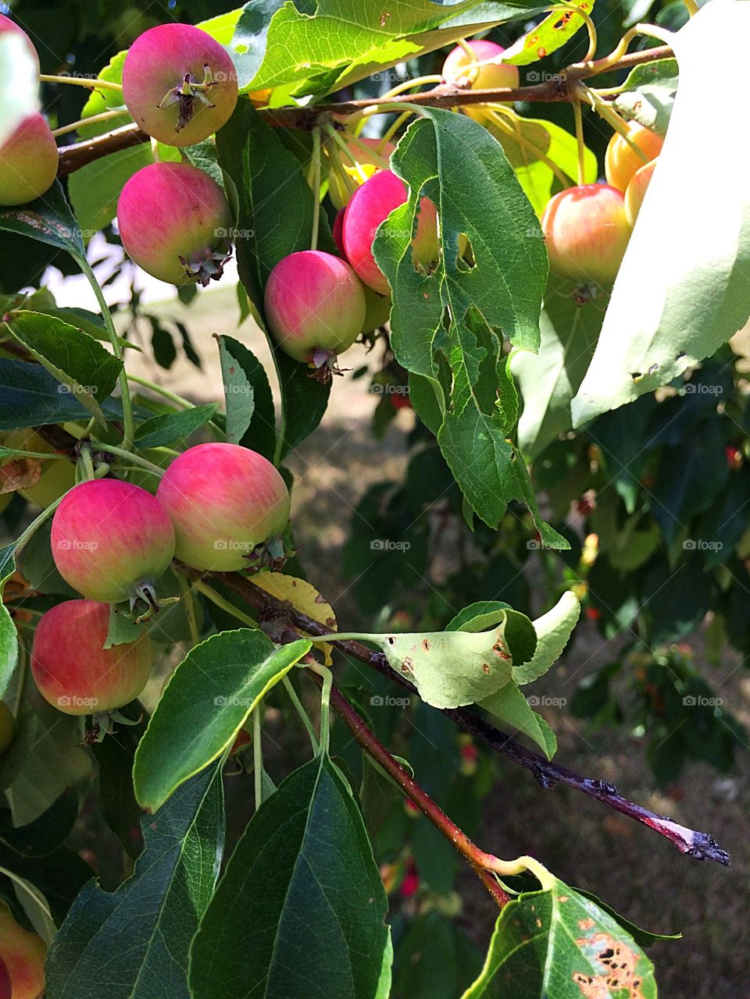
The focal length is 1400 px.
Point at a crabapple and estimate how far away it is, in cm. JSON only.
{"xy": [225, 506], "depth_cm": 34.7}
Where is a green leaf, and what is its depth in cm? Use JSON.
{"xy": [207, 709], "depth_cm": 30.8}
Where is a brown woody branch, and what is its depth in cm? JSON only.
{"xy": [417, 100], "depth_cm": 41.1}
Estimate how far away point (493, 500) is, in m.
0.350
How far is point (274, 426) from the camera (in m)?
0.400
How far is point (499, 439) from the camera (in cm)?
35.8
